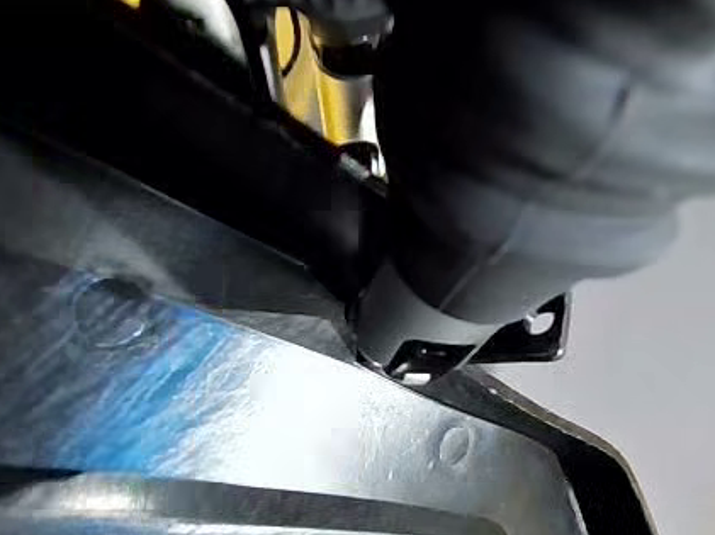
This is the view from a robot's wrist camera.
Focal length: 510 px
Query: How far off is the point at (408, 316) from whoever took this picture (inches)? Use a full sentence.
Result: In this image, the depth of the point at (408, 316) is roughly 3.7 in.
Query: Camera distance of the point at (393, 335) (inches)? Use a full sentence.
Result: Seen from the camera, the point at (393, 335) lies at a depth of 4.0 in.
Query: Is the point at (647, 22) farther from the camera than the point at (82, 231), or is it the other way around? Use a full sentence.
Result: Between the point at (82, 231) and the point at (647, 22), the one that lies farther from the camera is the point at (82, 231).
